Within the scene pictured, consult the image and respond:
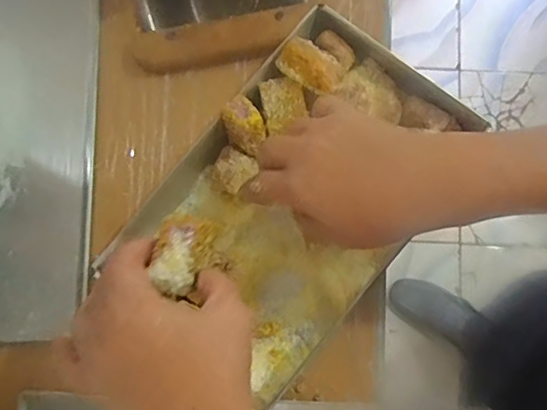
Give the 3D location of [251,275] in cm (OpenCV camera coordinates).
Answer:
(-1.7, 5.4, 41.8)

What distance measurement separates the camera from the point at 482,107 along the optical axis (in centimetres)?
125.1

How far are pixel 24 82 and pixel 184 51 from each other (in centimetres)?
14.6

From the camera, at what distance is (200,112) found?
1.521 ft

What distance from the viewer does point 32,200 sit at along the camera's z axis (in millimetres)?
464

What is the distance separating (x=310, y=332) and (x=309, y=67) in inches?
7.73

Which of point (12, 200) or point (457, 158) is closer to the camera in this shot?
point (457, 158)

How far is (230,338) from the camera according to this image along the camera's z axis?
0.280m

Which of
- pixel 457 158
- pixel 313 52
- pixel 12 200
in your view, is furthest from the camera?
pixel 12 200

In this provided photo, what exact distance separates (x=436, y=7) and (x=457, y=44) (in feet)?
0.803

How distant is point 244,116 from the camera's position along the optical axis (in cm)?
39.1

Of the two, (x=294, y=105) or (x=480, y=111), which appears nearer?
(x=294, y=105)

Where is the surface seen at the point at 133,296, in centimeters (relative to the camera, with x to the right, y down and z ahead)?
(-6.9, 4.6, 27.6)

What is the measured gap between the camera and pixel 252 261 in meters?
0.421

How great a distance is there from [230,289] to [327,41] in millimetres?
217

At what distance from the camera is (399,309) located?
3.850 feet

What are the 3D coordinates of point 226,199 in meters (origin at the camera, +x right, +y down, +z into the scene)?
(-0.036, -0.004, 0.436)

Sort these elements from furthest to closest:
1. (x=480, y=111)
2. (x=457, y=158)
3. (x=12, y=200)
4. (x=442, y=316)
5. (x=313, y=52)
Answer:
(x=480, y=111), (x=442, y=316), (x=12, y=200), (x=313, y=52), (x=457, y=158)

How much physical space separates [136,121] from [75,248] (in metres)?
0.115

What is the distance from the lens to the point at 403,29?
1518 millimetres

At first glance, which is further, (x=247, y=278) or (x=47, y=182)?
(x=47, y=182)

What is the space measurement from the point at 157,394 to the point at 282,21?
1.023 feet

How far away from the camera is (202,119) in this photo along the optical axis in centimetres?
46.2
